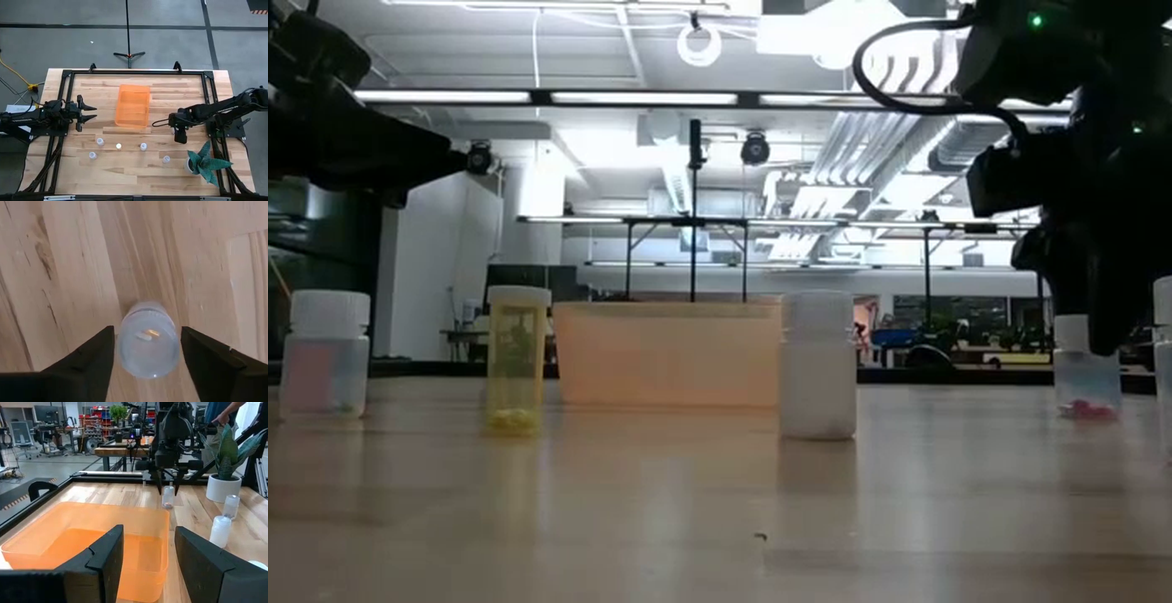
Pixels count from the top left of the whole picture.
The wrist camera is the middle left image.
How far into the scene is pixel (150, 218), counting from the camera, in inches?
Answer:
Depth: 5.5 inches.
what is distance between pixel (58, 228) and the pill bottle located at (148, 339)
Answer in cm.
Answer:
roughly 11.7 centimeters
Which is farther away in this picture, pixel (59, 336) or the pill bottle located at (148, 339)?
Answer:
Pixel (59, 336) is more distant.
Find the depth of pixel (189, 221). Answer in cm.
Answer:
The camera is 13.7 centimeters from pixel (189, 221).
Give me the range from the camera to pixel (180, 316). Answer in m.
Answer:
That's 0.145 meters.
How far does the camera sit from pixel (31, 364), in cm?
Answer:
Pixel (31, 364) sits about 16.0 centimeters away.
